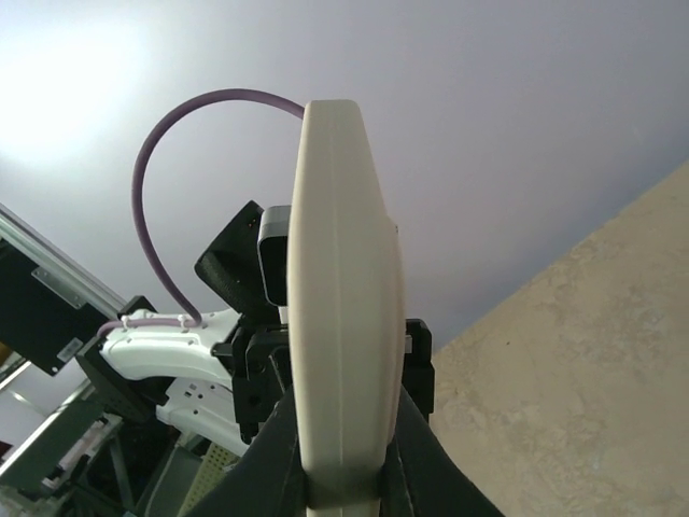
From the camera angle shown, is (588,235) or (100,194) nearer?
(588,235)

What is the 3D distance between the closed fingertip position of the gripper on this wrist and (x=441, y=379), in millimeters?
626

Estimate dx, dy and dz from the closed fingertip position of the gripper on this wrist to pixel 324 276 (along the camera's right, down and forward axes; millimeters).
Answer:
(-3, -30, -37)

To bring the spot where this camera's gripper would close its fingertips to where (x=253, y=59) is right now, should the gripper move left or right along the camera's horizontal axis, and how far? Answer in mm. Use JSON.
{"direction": "left", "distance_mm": 137}

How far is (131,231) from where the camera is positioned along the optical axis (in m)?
0.747

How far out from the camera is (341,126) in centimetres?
8.3

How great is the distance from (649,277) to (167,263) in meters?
0.746

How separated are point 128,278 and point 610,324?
2.566 feet

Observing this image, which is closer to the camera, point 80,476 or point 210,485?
point 210,485

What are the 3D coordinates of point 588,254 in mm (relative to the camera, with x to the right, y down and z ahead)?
(365, -2, 626)

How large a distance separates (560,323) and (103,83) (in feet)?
2.500

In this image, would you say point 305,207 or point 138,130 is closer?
point 305,207

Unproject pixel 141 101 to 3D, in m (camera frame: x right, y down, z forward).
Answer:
(-0.319, -0.242, 0.656)

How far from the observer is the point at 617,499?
0.373m

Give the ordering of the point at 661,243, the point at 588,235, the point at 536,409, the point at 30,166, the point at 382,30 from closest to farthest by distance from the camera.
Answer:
1. the point at 536,409
2. the point at 661,243
3. the point at 382,30
4. the point at 588,235
5. the point at 30,166

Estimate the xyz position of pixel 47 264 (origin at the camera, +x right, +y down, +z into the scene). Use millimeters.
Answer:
(-540, 15, 759)

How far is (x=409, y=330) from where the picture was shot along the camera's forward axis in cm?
21.8

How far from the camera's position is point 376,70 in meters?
0.625

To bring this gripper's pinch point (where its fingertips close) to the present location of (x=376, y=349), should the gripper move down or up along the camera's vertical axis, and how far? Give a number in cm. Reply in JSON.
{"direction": "up", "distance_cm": 2.0}

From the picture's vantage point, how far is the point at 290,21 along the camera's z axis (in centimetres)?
60.3

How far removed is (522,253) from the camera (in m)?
0.725

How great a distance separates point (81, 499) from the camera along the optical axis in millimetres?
2823

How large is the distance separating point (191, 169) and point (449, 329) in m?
0.540

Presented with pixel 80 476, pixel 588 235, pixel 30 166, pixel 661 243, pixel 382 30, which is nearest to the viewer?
pixel 661 243

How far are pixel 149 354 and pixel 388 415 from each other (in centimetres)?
40.6

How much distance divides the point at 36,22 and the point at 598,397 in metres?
0.900

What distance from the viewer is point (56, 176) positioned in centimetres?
71.1
